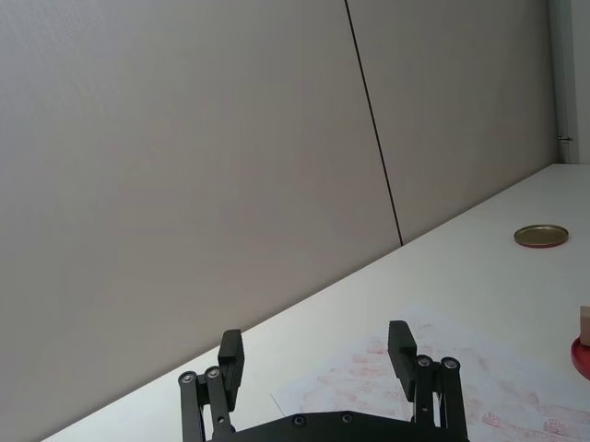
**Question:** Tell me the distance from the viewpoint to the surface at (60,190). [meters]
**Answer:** 0.380 m.

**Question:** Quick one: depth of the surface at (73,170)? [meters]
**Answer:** 0.383 m.

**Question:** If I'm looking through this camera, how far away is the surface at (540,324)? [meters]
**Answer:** 0.359 m.

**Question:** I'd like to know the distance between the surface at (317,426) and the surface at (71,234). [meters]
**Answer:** 0.372 m.

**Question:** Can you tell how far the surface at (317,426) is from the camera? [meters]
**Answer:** 0.119 m.

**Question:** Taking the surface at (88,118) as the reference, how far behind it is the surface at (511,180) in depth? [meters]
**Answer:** 0.346 m.

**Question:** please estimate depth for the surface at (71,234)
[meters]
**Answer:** 0.390 m.

